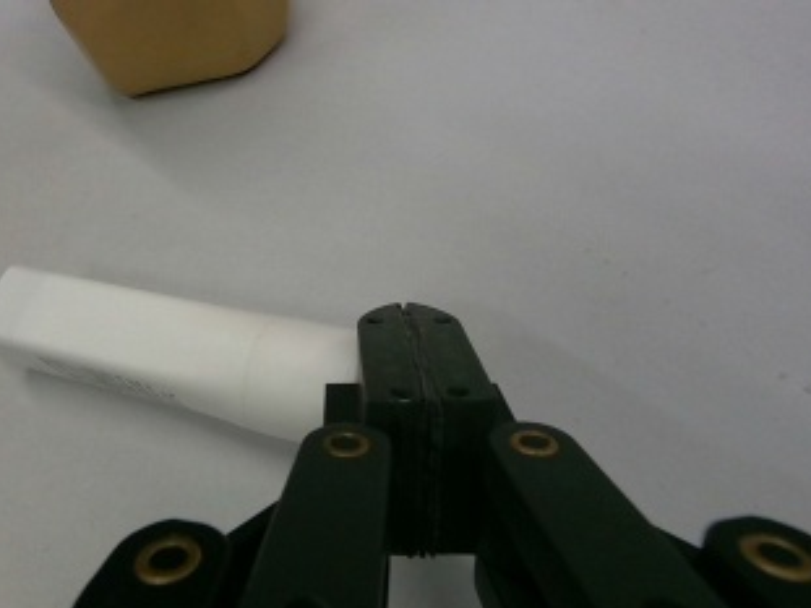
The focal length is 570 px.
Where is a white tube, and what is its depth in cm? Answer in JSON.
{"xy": [241, 364], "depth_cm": 9.6}
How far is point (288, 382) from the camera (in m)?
0.091
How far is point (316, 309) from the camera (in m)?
0.136
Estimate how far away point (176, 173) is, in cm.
16.3
